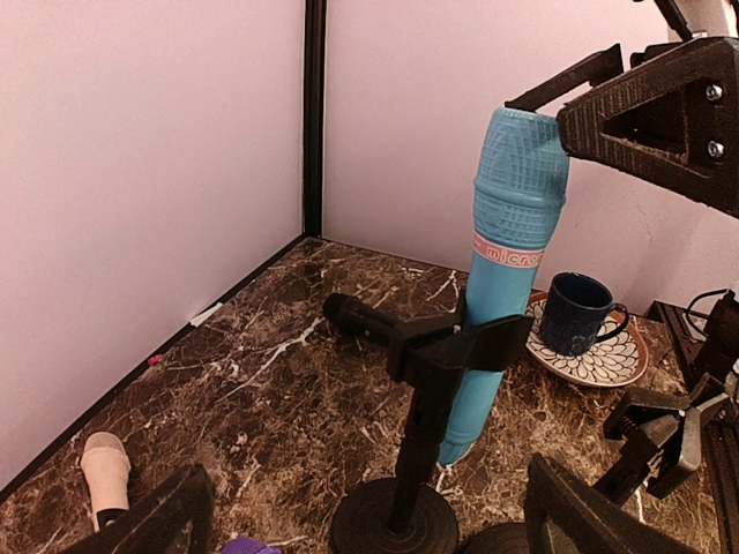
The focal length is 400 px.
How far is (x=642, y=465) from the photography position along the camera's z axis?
0.13 m

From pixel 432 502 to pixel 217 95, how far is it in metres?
0.56

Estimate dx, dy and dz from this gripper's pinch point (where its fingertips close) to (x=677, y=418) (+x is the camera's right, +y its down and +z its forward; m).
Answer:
(0.139, 0.008, 0.037)

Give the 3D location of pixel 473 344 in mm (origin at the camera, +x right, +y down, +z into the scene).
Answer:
(52, 30, 175)

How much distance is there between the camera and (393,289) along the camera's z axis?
0.63 meters

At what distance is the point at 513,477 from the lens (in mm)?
341

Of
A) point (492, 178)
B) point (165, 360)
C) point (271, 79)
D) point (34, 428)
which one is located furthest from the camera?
point (271, 79)

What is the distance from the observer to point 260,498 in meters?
0.32

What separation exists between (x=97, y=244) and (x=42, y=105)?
16.8 centimetres

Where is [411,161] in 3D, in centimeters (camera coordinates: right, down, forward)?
(9.6, -21.9, 70.9)

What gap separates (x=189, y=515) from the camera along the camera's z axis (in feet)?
0.26

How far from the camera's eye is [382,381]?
1.493ft

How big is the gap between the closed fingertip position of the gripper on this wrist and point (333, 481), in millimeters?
283

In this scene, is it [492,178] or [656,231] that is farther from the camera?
[656,231]

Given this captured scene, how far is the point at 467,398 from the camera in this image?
0.22 meters

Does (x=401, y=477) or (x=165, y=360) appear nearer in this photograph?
(x=401, y=477)

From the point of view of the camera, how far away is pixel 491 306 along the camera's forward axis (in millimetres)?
187

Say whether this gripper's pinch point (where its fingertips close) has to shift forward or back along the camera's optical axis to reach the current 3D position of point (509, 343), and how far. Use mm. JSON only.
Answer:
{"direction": "forward", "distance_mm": 94}

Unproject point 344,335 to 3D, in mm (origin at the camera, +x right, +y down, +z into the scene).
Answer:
(-20, 75, 527)

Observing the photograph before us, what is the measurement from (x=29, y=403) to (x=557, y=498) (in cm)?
47.6

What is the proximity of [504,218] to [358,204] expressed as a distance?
64.5 centimetres

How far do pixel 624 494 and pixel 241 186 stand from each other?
617 millimetres

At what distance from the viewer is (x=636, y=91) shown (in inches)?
4.11

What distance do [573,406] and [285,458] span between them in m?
0.34

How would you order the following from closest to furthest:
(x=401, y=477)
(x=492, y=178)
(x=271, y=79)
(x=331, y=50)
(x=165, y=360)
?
1. (x=492, y=178)
2. (x=401, y=477)
3. (x=165, y=360)
4. (x=271, y=79)
5. (x=331, y=50)

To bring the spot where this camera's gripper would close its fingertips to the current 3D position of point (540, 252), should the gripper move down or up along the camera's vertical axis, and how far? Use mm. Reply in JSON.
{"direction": "up", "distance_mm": 67}

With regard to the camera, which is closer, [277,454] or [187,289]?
[277,454]
